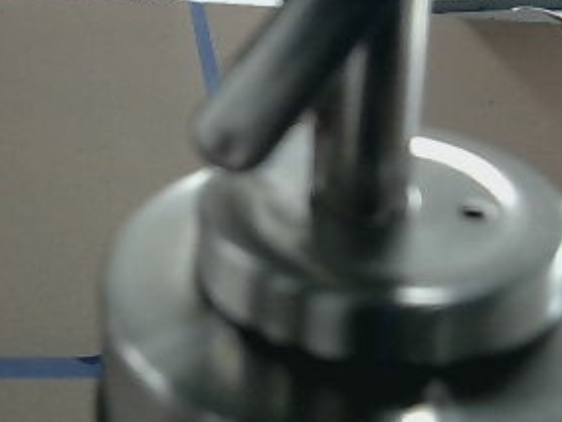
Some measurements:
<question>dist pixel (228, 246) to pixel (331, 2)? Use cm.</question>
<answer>4.1</answer>
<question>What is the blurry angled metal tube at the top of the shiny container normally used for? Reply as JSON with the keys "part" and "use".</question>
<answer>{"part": "spout", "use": "dispensing or pouring liquid"}</answer>
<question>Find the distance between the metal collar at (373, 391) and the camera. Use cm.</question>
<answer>13.4</answer>
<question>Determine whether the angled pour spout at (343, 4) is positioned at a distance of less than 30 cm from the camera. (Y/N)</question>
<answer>Y.</answer>
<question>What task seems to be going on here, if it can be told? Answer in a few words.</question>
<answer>Unclear; perhaps approaching a metal container</answer>
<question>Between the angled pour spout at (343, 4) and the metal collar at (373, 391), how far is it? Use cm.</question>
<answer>5.6</answer>
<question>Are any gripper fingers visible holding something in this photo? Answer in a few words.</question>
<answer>No gripper fingers are visible</answer>
